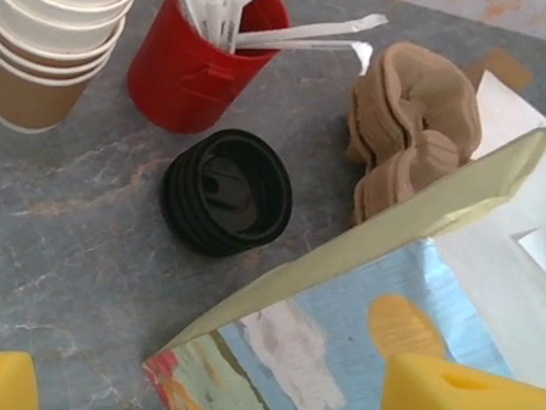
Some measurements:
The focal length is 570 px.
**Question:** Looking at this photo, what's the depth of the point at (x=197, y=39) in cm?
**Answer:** 37.6 cm.

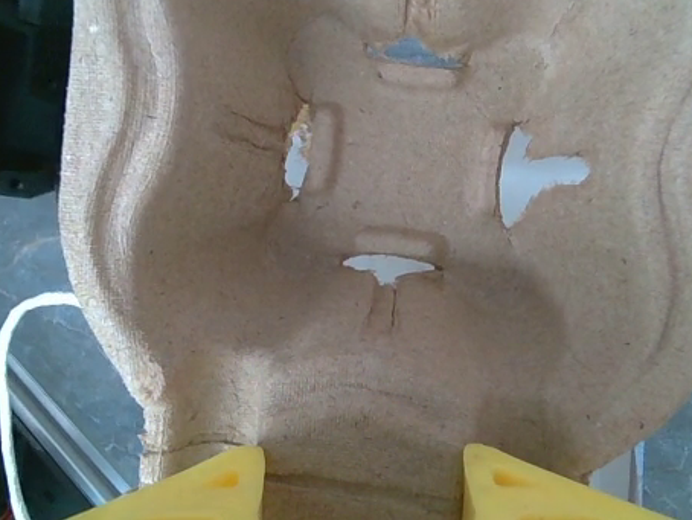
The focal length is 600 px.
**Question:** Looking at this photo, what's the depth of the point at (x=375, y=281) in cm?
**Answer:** 12.6 cm.

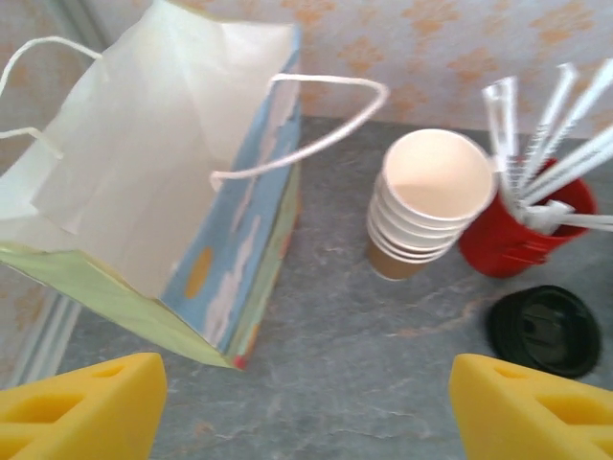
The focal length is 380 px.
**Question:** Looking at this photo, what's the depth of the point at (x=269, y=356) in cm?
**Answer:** 41.3 cm.

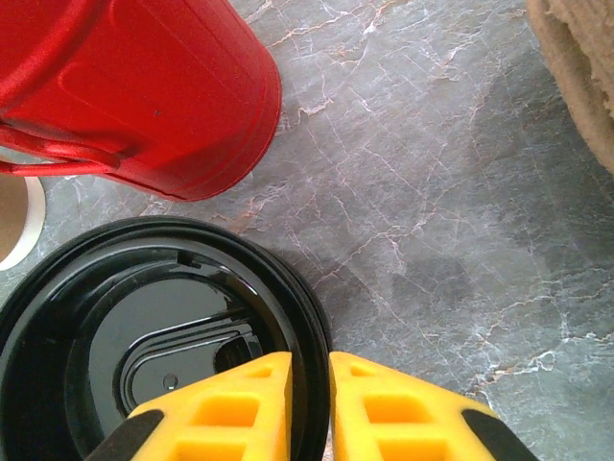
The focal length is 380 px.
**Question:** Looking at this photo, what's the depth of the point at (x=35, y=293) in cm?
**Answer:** 9.7 cm.

